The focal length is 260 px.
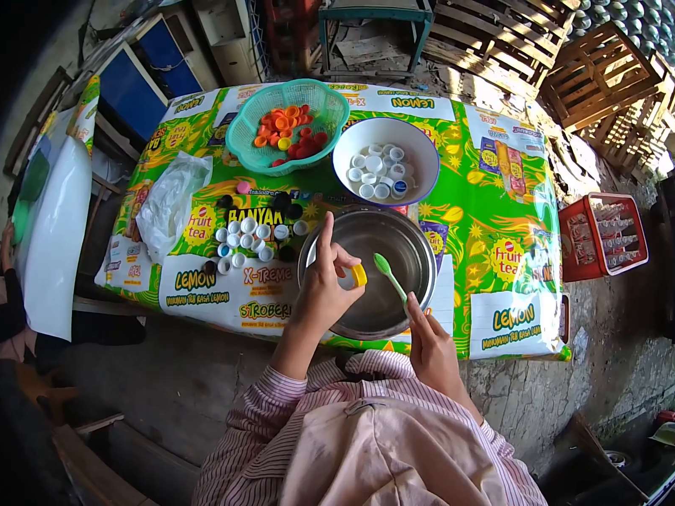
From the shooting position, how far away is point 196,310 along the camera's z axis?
19.44 inches

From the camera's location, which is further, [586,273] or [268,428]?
[586,273]

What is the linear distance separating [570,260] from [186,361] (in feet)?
6.382

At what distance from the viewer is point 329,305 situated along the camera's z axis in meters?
0.301

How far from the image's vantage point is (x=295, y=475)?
0.478 ft

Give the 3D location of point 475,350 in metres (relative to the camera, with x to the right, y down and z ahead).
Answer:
(0.270, 0.195, 0.439)

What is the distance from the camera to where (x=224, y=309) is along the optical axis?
1.620ft

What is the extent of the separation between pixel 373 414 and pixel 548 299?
511mm

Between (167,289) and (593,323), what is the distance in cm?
229.9

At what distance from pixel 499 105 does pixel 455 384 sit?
204.3cm

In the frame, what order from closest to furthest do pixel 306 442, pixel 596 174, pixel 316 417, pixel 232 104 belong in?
pixel 306 442 < pixel 316 417 < pixel 232 104 < pixel 596 174

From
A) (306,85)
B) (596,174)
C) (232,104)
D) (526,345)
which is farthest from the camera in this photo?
(596,174)

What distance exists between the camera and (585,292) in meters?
1.137

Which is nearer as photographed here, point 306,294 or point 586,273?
point 306,294

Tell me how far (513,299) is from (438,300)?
17.5 centimetres

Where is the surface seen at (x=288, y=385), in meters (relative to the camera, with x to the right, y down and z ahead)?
(-0.066, 0.163, 0.291)

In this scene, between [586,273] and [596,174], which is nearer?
[586,273]

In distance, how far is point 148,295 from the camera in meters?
0.510

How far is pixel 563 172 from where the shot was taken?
1.240m

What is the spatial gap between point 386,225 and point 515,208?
0.328 meters

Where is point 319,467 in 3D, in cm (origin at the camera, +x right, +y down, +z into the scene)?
(-2.2, 16.9, 15.5)

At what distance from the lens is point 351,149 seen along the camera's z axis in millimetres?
519

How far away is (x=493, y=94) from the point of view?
58.41 inches
